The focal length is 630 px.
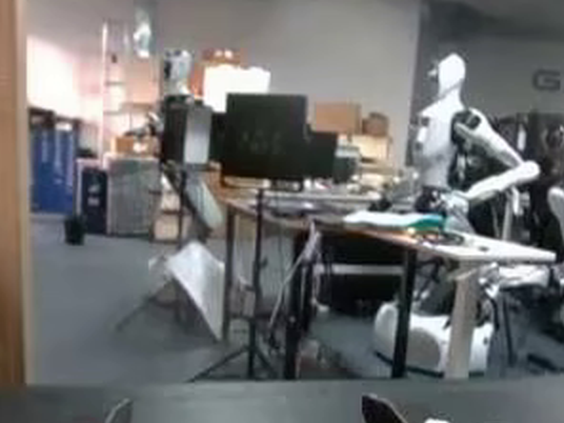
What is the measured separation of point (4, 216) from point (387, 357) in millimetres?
2483

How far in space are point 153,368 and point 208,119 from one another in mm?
1264

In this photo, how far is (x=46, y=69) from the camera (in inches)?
262.02

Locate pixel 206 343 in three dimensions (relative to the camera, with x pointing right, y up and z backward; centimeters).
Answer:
(-40.4, -70.1, -325.8)

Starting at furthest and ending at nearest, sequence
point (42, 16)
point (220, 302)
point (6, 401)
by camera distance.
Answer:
point (42, 16), point (220, 302), point (6, 401)

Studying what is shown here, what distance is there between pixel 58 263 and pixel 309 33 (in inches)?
147.73

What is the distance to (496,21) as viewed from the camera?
7.071 meters

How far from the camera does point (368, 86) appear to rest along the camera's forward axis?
7.106 metres

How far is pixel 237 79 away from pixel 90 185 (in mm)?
1955

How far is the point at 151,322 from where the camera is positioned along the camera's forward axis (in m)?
3.531

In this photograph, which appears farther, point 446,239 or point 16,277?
point 446,239

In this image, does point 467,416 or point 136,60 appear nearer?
point 467,416

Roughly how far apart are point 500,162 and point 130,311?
222.5 centimetres

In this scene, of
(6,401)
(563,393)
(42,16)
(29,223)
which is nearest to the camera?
(6,401)

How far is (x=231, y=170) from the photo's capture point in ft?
7.921

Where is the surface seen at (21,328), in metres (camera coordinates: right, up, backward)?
(-0.448, -0.200, -1.027)

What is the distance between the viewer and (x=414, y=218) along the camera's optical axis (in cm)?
222.6

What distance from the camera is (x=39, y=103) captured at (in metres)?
6.686

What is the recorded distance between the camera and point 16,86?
0.967 metres

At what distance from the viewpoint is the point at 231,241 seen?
3483 mm

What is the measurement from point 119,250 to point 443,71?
3498 mm

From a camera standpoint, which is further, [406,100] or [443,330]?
[406,100]

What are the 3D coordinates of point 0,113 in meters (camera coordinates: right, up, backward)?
(-0.473, 0.165, -1.026)
